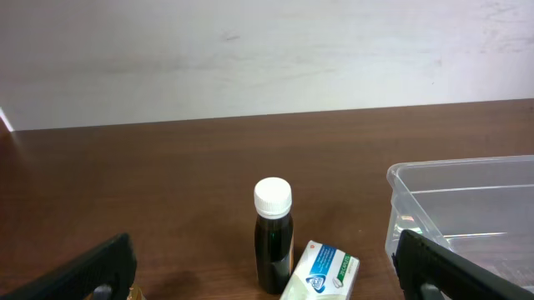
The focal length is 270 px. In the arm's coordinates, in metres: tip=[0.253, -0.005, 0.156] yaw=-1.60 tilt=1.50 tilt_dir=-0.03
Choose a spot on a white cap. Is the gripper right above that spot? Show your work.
White cap: pixel (273, 197)
Where the gripper would land: below the image
Offset right in the image ≈ 0.003 m
Offset up in the image ≈ 0.096 m
Image right, in the arm's axes = (cos(yaw), sin(yaw)) = (cos(-1.60), sin(-1.60)) = (-0.029, -1.000)
Image up, in the arm's axes = (-sin(yaw), cos(yaw)) = (1.000, -0.029)
Move = offset right × image right + offset up × image up = 0.003 × (-0.029, -1.000) + 0.096 × (1.000, -0.029) = (0.096, -0.006) m
Target = tip + move = (0.253, -0.005) + (0.096, -0.006) = (0.349, -0.011) m
Length of the move = √(0.096² + (-0.006)²) = 0.096 m
Lined up (within 0.02 m)? 0.096 ≥ 0.02, so no
